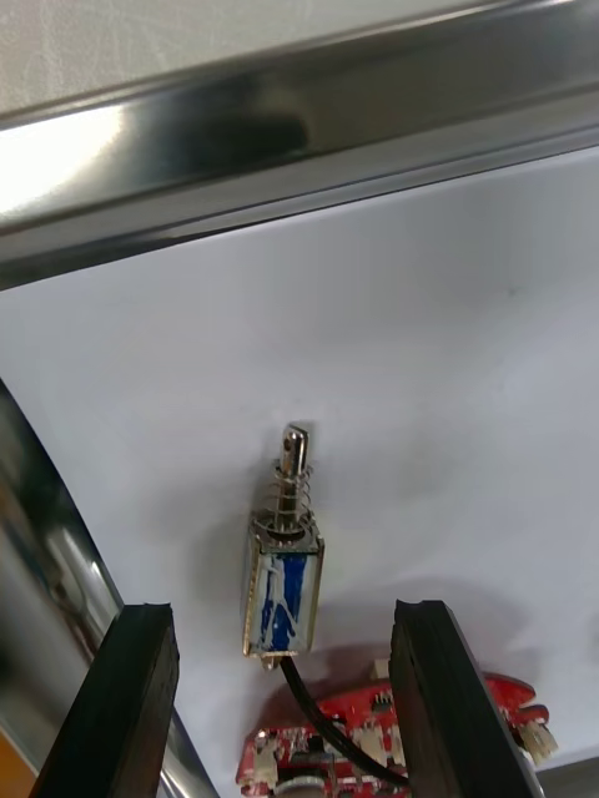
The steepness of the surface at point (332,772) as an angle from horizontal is 3°.
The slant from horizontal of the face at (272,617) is 9°.
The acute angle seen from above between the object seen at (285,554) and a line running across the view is 84°.
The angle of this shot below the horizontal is 64°.
